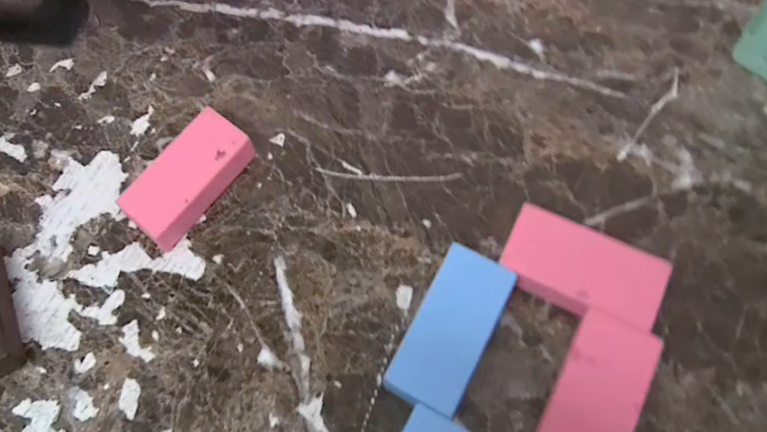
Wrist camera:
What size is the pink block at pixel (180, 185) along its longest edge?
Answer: 6.0cm
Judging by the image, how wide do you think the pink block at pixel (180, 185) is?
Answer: 3.2cm
